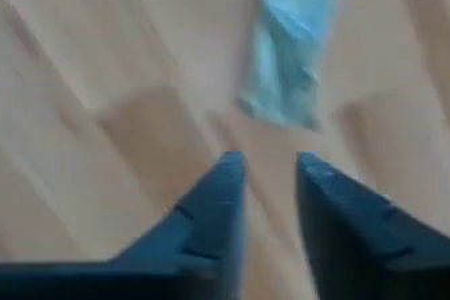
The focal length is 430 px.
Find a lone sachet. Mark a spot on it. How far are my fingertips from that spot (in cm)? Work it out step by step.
Where the fingertips would meet: pixel (272, 168), depth ≈ 10.9 cm
Lone sachet: pixel (288, 50), depth ≈ 17.4 cm
Forward = object depth - fingertip depth = 17.4 - 10.9 = 6.5 cm
Right of the fingertips ≈ 1.3 cm
Down from the fingertips ≈ -3.6 cm
Distance = √(forward² + right² + down²) = √(6.5² + 1.3² + (-3.6)²) = 7.5 cm
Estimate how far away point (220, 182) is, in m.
0.086
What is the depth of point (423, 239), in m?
0.063
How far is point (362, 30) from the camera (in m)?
0.171
